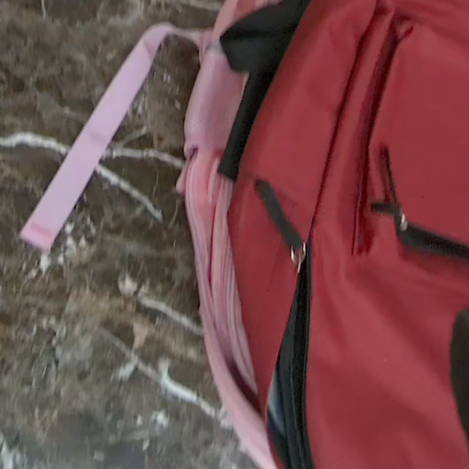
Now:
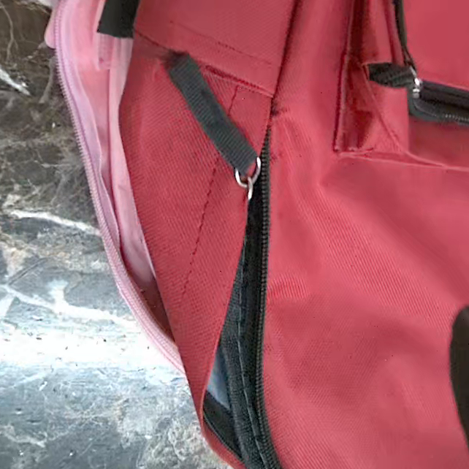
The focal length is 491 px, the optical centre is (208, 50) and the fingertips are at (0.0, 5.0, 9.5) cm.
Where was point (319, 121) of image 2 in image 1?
[342, 234]
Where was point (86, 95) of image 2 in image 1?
[201, 219]
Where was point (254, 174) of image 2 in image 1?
[302, 256]
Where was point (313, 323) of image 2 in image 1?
[342, 380]
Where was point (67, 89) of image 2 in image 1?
[189, 216]
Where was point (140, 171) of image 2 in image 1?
[239, 244]
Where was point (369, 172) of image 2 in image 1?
[377, 277]
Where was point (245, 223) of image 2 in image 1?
[295, 288]
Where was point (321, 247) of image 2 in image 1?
[345, 323]
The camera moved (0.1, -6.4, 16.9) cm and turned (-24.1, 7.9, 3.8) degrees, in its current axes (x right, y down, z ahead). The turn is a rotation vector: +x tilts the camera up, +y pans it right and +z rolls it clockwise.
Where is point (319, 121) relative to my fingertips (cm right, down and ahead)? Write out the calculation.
Same point in image 1: (342, 234)
Lens distortion: small, but non-square pixels can throw off triangulation
Depth by eye: about 19.9 cm
Right of the camera: about 4.5 cm
Down from the camera: about 2.7 cm
From the fingertips = (right, down, depth) - fingertips = (4.5, 2.7, 19.9) - (0.0, 5.0, 9.5) = (4.5, -2.3, 10.4) cm
Would the fingertips close on that exact spot? no
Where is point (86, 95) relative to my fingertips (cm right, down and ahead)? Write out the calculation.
Same point in image 1: (201, 219)
Lens distortion: small, but non-square pixels can throw off triangulation
Depth by eye: about 24.4 cm
Right of the camera = (x - centre x) * depth / focal length = (86 - 208) * 24.4 / 491 = -6.1 cm
Down from the camera = (y - centre y) * depth / focal length = (95 - 50) * 24.4 / 491 = 2.2 cm
From the fingertips = (right, down, depth) - fingertips = (-6.1, 2.2, 24.4) - (0.0, 5.0, 9.5) = (-6.1, -2.8, 14.9) cm
Would the fingertips close on that exact spot? no
